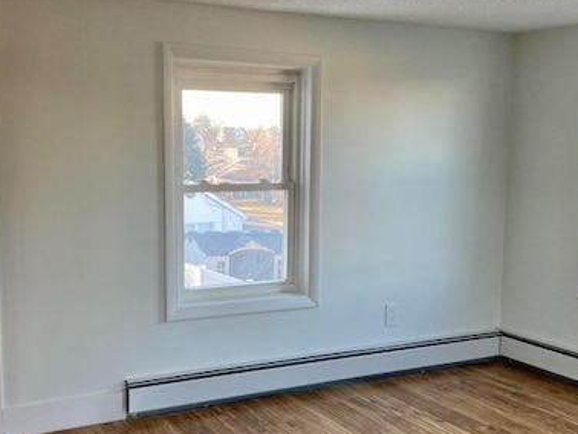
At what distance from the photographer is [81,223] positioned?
3.55m

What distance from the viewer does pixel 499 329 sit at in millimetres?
4857

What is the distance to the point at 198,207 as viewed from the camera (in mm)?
3952

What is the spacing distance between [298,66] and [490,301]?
2.02m

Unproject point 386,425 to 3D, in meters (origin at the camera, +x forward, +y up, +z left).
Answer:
(3.70, -1.04, -0.48)

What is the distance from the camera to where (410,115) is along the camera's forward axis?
4399 millimetres

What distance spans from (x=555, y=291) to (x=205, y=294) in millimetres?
2106

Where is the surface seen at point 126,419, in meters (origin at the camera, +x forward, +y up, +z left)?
(3.71, -1.01, 0.81)

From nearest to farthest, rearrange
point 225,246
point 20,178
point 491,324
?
point 20,178, point 225,246, point 491,324

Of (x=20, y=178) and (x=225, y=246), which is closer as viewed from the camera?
(x=20, y=178)

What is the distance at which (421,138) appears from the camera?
14.6ft

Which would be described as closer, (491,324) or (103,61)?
(103,61)

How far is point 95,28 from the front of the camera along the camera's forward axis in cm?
349

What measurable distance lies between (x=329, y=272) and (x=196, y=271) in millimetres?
766

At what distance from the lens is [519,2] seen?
3.58 metres

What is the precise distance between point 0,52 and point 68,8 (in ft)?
1.21

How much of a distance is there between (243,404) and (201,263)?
0.78 meters

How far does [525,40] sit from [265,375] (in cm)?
257

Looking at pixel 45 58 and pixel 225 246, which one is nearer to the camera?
pixel 45 58

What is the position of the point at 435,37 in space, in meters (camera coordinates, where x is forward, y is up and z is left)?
(4.43, 1.05, -0.86)

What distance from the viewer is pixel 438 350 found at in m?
4.64

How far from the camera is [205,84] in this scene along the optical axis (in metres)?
3.89

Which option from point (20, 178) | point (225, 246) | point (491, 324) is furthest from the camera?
point (491, 324)
